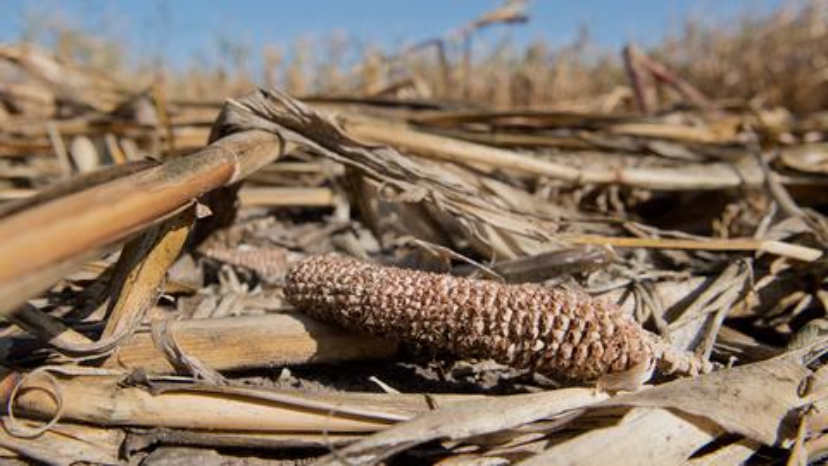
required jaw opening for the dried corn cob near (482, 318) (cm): 3
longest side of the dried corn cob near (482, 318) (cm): 17
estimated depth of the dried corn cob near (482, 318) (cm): 39
